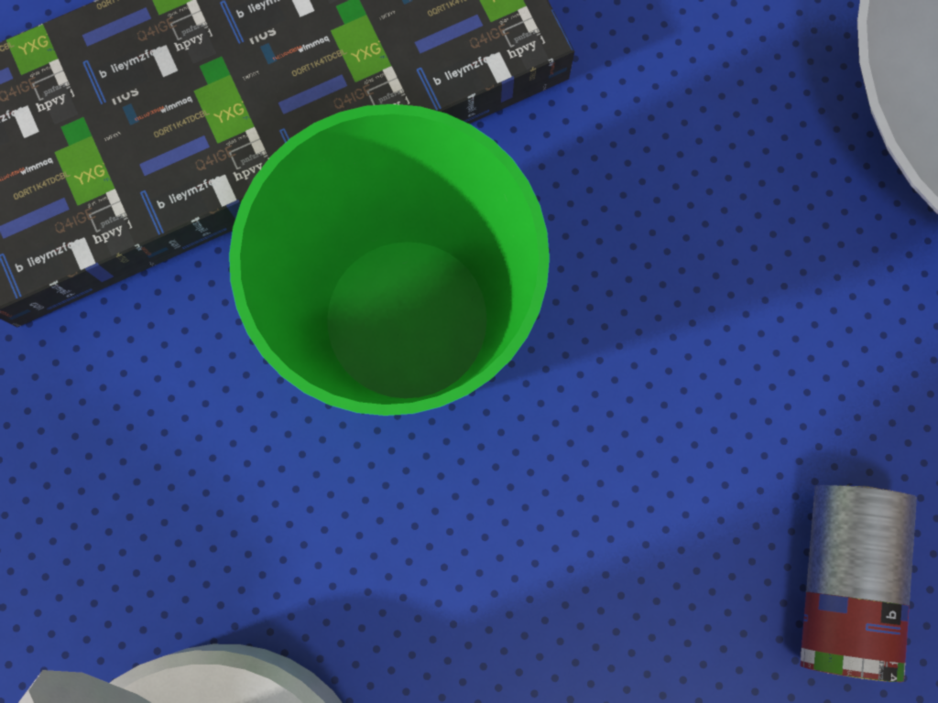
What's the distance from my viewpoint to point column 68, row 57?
0.424 m
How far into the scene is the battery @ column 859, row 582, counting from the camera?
0.388 m
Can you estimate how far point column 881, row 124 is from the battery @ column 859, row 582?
0.149 m
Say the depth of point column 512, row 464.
0.426 m
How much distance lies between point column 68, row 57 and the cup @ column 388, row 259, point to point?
0.133 m
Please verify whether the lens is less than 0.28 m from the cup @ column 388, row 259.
no
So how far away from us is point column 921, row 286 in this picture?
0.437 m
